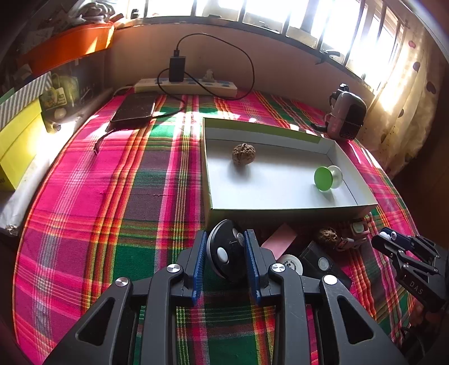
Suppose two copies of the green disc slid sideways at the same speed in opposite directions. Which way, left or right, is the one that exits the photo last going?
1: left 2: right
1
Camera's view: is rightward or leftward the way to push the walnut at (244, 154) so it ends up touching the green disc?
1: rightward 2: leftward
1
